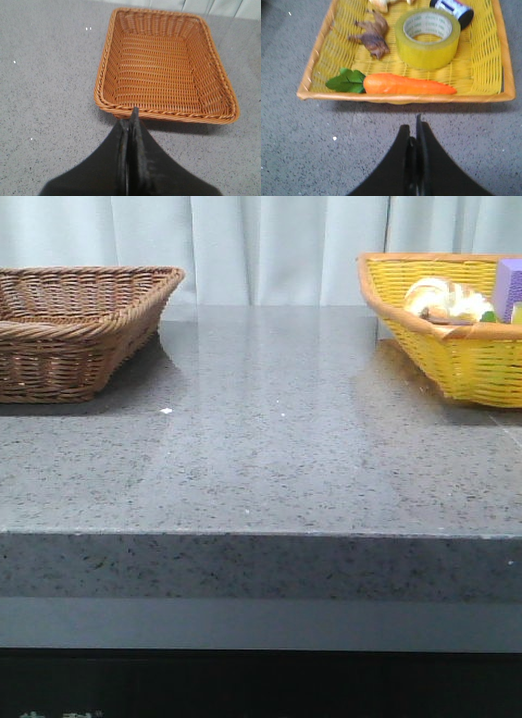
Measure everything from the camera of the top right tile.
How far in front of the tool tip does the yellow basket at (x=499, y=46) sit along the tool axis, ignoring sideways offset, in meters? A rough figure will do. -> About 0.25 meters, forward only.
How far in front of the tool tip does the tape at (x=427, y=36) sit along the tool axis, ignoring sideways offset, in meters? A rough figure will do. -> About 0.35 meters, forward only.
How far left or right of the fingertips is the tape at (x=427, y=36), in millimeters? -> From here, 27 millimeters to the right.
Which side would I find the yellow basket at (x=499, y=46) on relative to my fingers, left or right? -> Right, I think.
